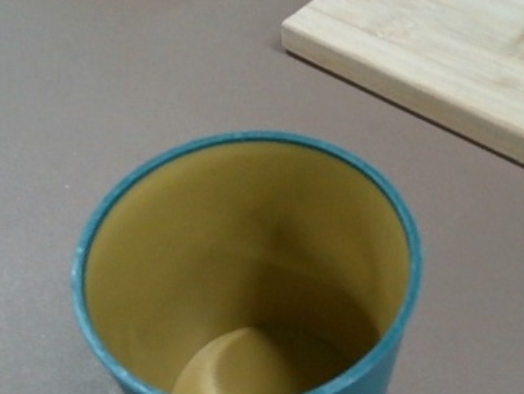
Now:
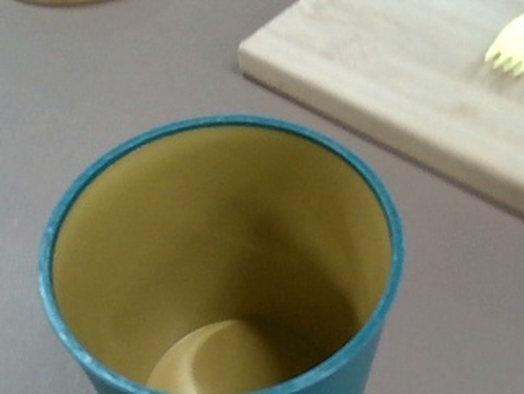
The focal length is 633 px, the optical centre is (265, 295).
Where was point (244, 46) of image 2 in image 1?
[287, 23]
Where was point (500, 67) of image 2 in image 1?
out of view
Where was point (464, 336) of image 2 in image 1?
[508, 296]
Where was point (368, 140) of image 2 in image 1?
[410, 113]
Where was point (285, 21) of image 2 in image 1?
[327, 0]
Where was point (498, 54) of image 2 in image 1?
out of view
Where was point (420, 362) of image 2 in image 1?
[465, 319]
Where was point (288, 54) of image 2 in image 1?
[331, 30]
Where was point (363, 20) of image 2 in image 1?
out of view
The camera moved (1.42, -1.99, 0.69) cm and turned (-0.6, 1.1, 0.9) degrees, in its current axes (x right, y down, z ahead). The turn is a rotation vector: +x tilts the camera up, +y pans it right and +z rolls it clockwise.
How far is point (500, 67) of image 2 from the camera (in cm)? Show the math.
In image 1: out of view, so can't triangulate
Depth ~ 31.0 cm
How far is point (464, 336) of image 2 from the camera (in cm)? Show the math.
In image 1: (508, 296)
Lens distortion: small
With the camera's turn undone = (508, 296) rotated by (0.6, -1.1, -0.9) degrees = (494, 286)
Parallax in y = 286 - 336 = -50 px
Pixels from centre = 286 - 295 = -9 px
Depth = (focal length * move down - pixels from centre * move ahead) / parallax = (633 * (-1.99) - (-9) * 0.69) / (-50) = (-1259.67 - (-6.21)) / (-50) = -1253.46 / (-50) = 25.1 cm
